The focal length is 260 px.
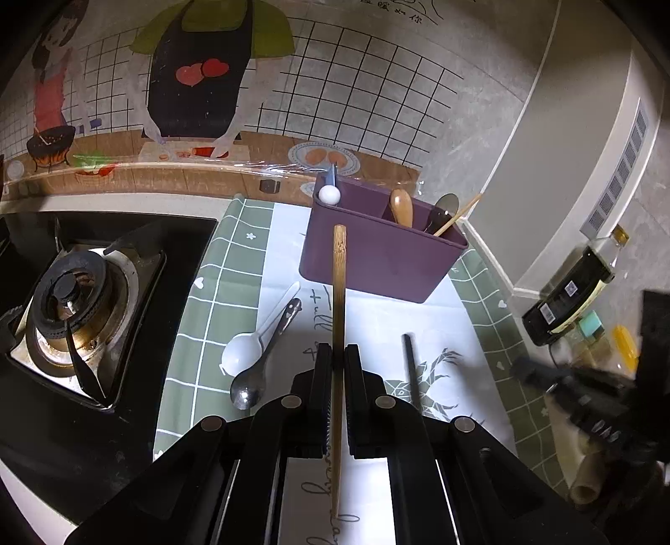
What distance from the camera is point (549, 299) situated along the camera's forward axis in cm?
33.8

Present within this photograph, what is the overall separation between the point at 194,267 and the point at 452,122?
17.48 inches

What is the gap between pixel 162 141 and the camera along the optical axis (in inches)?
12.04

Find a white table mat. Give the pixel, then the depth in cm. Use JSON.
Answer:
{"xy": [218, 294], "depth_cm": 26.0}

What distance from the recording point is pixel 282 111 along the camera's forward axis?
12.35 inches

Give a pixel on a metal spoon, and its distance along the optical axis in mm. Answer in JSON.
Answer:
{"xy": [251, 389], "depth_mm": 204}

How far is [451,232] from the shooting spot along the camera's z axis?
0.31 m

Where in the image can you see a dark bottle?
(569, 294)

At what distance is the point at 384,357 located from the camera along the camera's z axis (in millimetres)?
269

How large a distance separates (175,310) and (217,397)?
10.2 cm

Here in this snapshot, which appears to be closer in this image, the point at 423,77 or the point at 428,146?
the point at 423,77

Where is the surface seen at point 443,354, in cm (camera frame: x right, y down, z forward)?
(13.5, 8.9, 29.4)

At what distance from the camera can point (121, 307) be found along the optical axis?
0.654ft

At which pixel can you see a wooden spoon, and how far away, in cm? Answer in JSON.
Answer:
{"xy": [400, 207], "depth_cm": 30.6}

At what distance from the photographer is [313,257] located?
0.956ft

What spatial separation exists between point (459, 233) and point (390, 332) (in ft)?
0.50

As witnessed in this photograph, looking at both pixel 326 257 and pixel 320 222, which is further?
pixel 326 257

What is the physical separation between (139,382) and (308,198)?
1.187 feet

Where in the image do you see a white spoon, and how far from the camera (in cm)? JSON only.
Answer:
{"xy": [243, 356], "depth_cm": 22.1}

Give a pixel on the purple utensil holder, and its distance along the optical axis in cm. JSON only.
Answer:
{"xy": [377, 268], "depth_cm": 29.8}

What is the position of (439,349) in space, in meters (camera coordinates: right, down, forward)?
(0.131, 0.082, 0.299)

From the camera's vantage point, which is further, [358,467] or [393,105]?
[393,105]

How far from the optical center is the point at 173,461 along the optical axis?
0.05 metres
